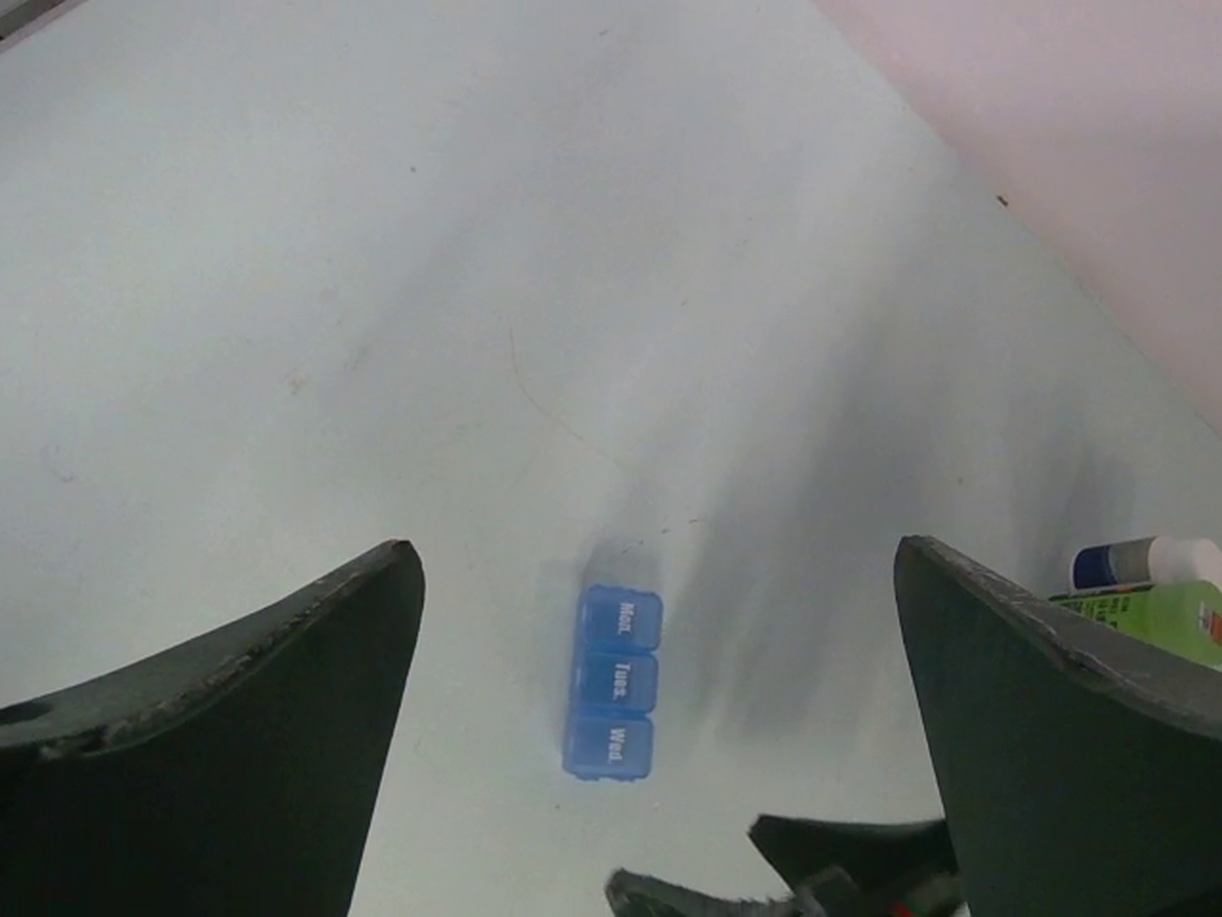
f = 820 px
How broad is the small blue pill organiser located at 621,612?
About 4.0 cm.
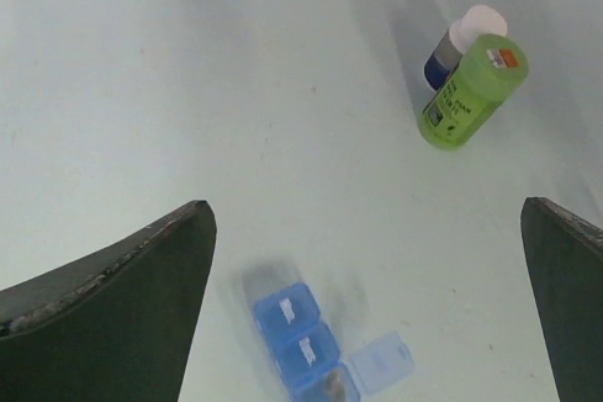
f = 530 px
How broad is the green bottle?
About 4.5 cm.
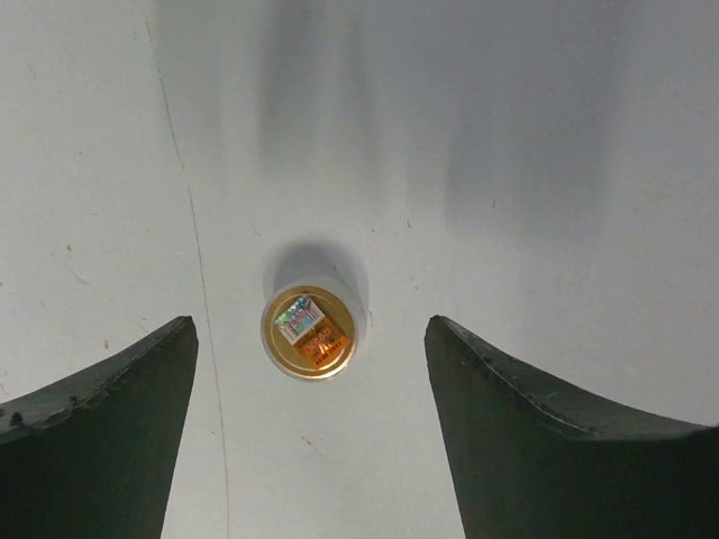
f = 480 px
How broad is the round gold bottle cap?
About 3.7 cm.
